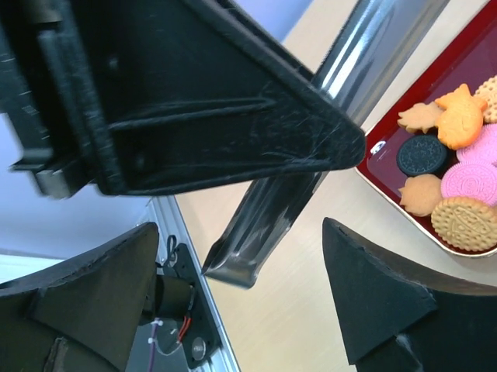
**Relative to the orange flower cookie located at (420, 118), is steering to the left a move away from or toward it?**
Away from

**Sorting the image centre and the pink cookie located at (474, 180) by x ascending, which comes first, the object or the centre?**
The centre

